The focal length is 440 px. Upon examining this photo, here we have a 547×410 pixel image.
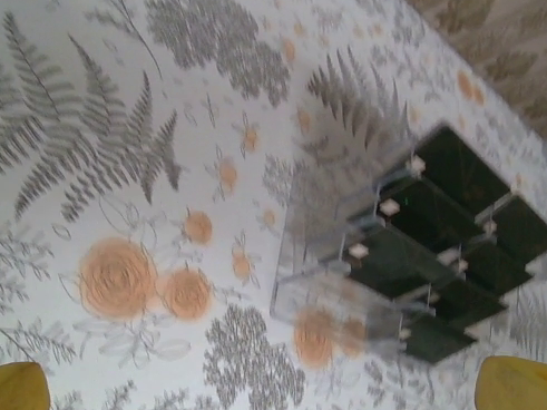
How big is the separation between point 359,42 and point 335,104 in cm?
8.9

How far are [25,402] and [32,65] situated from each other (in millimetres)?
181

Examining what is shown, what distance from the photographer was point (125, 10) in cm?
25.3

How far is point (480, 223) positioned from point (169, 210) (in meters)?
0.207

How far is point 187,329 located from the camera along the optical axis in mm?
236

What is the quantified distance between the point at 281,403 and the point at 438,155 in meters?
0.179

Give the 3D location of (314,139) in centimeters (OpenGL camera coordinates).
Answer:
(3.2, 5.1, -34.7)

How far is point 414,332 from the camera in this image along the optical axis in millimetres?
327

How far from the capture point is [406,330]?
1.067 ft

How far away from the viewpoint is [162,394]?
0.218 meters

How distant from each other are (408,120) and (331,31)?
12.7cm

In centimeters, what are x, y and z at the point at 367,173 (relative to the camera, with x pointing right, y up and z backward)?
(8.2, 2.8, -38.7)

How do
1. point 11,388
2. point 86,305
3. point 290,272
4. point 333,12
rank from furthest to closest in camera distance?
point 333,12 → point 290,272 → point 86,305 → point 11,388

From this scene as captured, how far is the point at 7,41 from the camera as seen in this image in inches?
8.04

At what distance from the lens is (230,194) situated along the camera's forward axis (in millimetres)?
277

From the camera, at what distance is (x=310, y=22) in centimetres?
37.7

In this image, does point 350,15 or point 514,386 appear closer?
point 514,386

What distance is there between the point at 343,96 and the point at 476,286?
190mm

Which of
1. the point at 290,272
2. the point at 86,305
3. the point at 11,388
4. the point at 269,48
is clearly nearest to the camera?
the point at 11,388

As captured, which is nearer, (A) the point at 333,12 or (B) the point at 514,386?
(B) the point at 514,386

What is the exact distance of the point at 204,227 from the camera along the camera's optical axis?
258 millimetres

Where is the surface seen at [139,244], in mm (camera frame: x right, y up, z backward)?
(-71, -21, -228)

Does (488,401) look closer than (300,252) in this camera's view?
Yes
